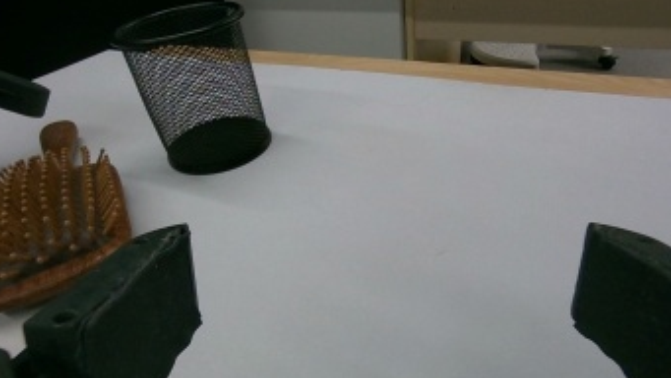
- Is the cup small enough across to fit a 5 inches opening? Yes or no?
- Yes
- Tell me the actual length of the cup. Round it.
- 5 inches
- Could you figure out which of the cup and the brush is farther away?
- The cup
